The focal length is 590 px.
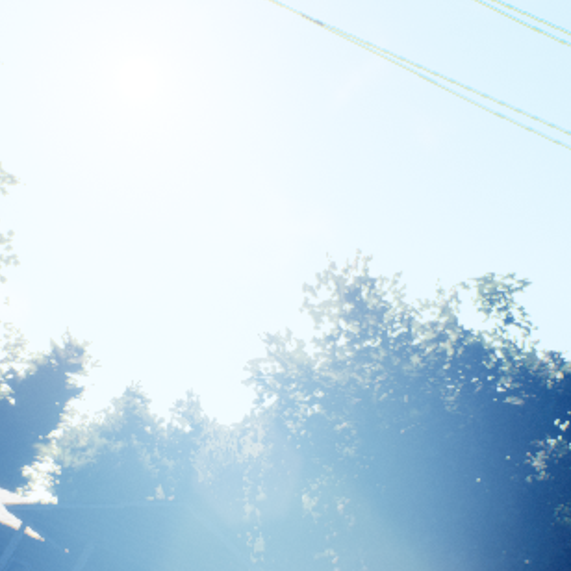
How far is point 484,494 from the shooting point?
3115 cm

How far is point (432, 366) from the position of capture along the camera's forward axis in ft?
115

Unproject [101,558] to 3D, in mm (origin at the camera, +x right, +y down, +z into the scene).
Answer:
(-6411, 9535, 18759)

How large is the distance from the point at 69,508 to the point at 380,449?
17.2 m

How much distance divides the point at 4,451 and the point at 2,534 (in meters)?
29.3

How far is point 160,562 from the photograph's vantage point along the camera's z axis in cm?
1634

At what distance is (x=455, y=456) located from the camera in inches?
1198

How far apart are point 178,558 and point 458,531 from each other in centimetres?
2050

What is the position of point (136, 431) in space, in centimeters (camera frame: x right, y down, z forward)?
(-1917, 1887, 7210)

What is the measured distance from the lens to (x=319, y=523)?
29.4 metres

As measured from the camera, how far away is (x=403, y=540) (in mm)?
29305

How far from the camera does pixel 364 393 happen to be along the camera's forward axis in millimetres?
31867

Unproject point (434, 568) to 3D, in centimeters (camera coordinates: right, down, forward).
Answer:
(814, 1568, 3142)

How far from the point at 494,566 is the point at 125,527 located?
69.5 feet

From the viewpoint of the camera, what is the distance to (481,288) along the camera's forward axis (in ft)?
119

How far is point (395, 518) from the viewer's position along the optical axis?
30.8 metres
